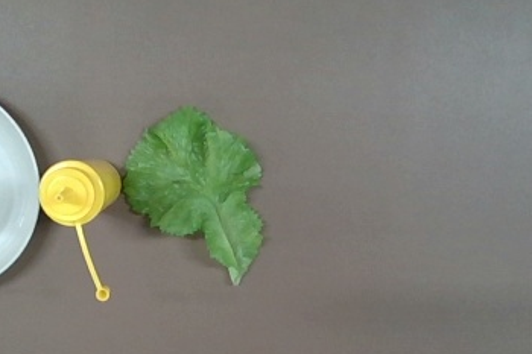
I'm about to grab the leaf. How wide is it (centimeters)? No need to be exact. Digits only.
14
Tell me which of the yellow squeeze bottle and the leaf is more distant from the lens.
leaf
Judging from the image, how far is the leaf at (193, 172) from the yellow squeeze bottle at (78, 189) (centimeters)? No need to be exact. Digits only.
16
